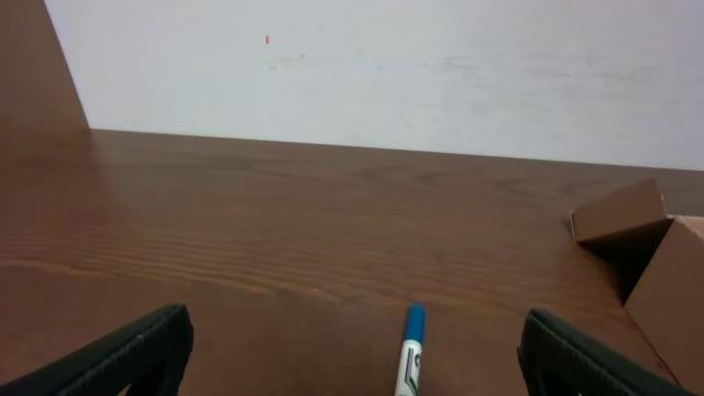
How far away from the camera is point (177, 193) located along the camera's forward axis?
0.480 metres

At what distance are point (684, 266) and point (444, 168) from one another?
1.101 ft

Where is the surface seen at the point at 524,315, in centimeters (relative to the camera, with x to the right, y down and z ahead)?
(15.1, 10.4, 31.7)

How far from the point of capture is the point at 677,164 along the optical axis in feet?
1.889

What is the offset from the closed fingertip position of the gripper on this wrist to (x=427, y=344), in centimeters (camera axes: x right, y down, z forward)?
(6.0, 8.5, 19.4)

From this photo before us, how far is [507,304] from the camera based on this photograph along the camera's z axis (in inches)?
12.93

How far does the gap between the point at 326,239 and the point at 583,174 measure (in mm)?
434

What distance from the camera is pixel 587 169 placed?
0.574 m

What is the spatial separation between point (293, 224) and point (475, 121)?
34.9cm

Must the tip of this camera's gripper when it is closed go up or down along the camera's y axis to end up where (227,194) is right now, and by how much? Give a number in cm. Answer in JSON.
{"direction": "up", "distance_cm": 4.0}

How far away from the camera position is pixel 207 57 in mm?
587

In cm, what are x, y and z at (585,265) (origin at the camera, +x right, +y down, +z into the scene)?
(24.6, 7.1, 37.7)

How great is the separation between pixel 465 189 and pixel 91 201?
50.0 cm

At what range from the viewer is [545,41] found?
0.509 m

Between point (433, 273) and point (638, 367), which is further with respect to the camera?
point (433, 273)

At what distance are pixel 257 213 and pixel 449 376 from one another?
28.5 centimetres

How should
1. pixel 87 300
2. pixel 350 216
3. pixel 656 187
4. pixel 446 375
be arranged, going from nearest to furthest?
pixel 446 375 → pixel 656 187 → pixel 87 300 → pixel 350 216

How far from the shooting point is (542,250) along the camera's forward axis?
397 millimetres

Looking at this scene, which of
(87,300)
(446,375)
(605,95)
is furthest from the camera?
(605,95)

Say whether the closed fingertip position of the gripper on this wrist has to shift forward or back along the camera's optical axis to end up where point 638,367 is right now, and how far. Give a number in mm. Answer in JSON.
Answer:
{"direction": "back", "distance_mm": 32}

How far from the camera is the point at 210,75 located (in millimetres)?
601

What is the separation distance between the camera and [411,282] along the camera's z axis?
1.145ft

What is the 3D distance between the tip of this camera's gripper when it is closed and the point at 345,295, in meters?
0.244

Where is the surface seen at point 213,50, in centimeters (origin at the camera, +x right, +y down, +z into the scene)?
(-23.0, -24.3, 58.0)

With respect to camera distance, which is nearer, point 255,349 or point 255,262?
point 255,349

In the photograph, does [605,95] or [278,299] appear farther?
[605,95]

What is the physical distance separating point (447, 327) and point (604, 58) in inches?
18.41
